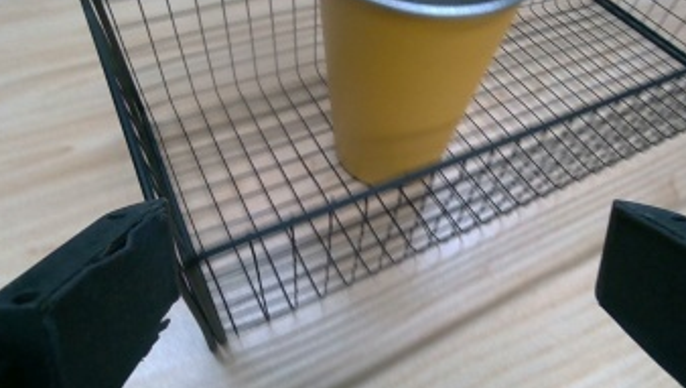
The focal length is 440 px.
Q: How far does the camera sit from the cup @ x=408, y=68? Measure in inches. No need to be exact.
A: about 6 in
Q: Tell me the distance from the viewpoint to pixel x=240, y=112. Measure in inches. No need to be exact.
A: about 10 in
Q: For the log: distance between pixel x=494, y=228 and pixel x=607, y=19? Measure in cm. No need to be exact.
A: about 24 cm
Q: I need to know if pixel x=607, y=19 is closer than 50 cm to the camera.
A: yes
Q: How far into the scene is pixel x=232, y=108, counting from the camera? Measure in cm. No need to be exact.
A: about 26 cm
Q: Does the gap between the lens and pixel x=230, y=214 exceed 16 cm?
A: yes
